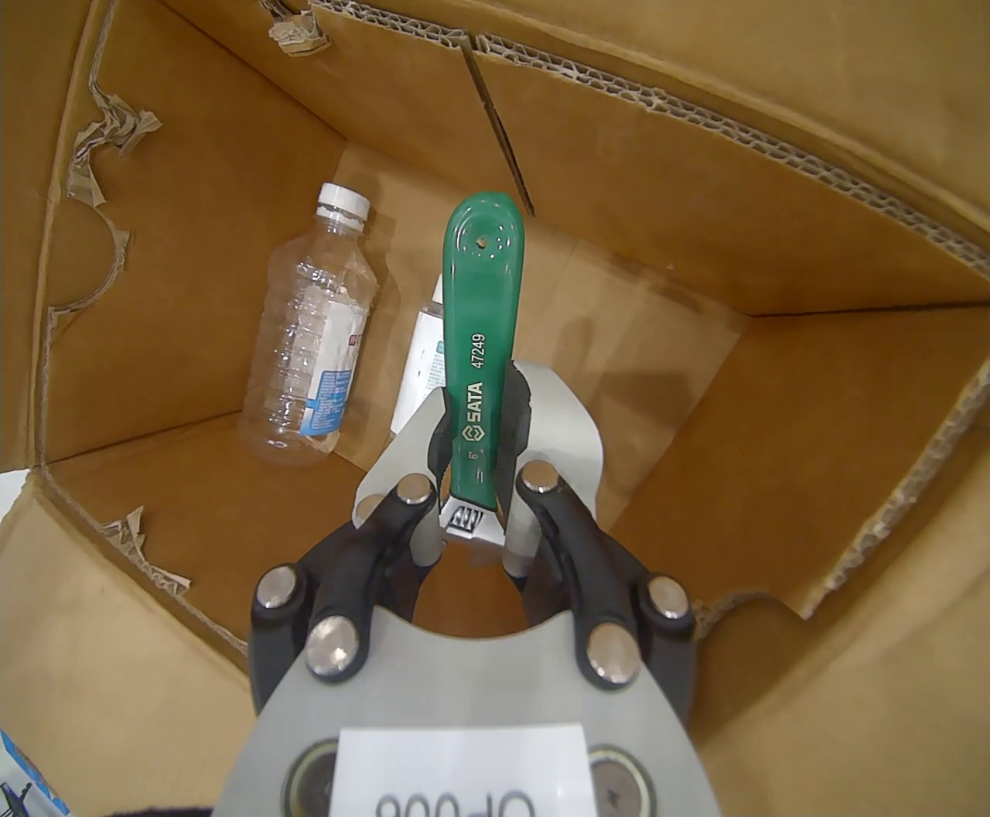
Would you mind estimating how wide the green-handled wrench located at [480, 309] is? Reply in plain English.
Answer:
About 20 mm, judging by the image.
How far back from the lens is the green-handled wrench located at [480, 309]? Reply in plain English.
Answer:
Estimated at 102 mm.
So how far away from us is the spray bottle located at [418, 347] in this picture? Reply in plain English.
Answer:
Around 233 mm.
